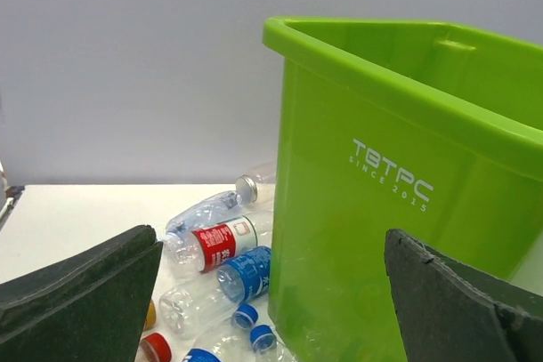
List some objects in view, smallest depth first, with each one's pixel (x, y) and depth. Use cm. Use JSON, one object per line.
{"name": "clear plastic bottle", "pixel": [188, 308], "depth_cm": 51.5}
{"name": "clear plastic bottle", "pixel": [188, 254], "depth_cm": 56.5}
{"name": "clear plastic bottle", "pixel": [216, 208], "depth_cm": 67.0}
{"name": "clear plastic bottle", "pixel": [256, 185], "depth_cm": 71.9}

